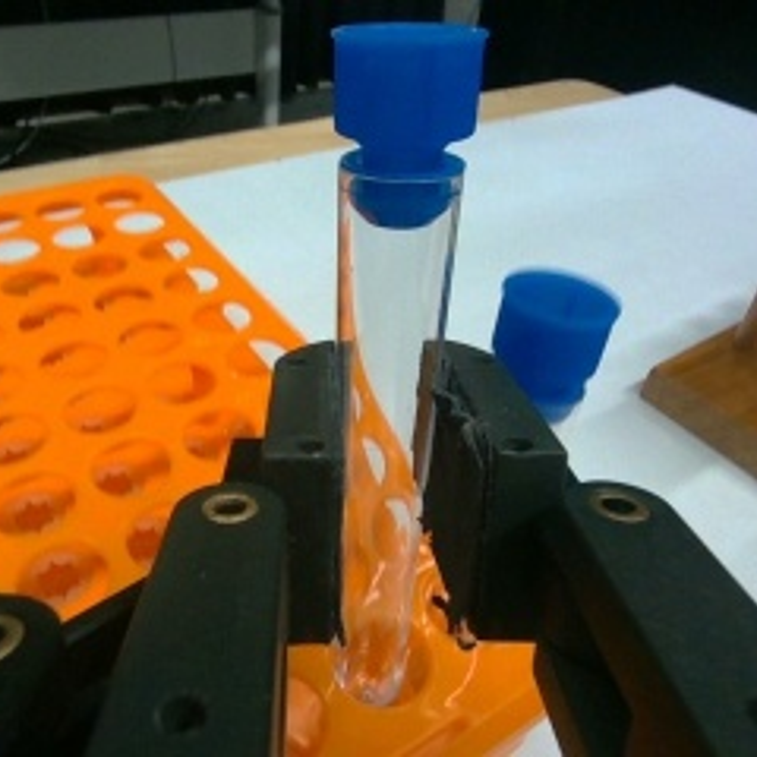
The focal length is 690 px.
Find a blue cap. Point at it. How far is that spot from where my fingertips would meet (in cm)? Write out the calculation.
Where the fingertips would meet: pixel (377, 424), depth ≈ 11.4 cm
Blue cap: pixel (405, 64), depth ≈ 5.8 cm
Forward = object depth - fingertip depth = 5.8 - 11.4 = -5.6 cm
Right of the fingertips ≈ -0.2 cm
Down from the fingertips ≈ -3.4 cm
Distance = sqrt(forward^2 + right^2 + down^2) = sqrt((-5.6)^2 + (-0.2)^2 + (-3.4)^2) = 6.6 cm
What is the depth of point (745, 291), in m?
0.335
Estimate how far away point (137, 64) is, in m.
1.645
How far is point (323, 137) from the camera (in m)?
0.502
